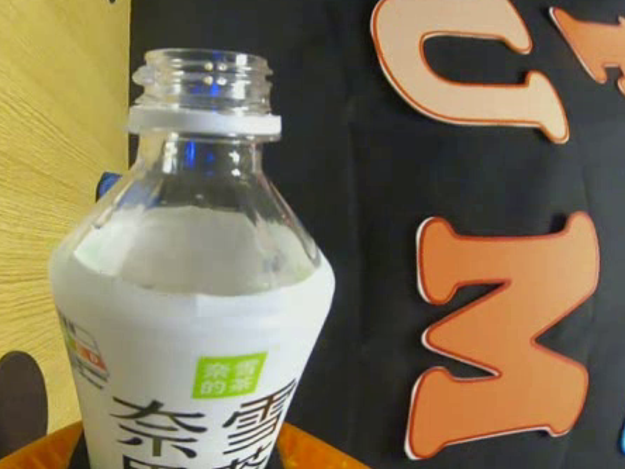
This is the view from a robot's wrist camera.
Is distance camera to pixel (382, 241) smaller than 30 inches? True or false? true
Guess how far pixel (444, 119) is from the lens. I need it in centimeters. about 56.8 centimeters
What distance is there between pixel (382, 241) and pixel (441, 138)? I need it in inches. about 6.8 inches
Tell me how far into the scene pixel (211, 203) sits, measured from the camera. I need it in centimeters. about 7.2 centimeters
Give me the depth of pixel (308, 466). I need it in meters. about 0.101 meters
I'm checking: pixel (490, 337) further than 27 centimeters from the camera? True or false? true
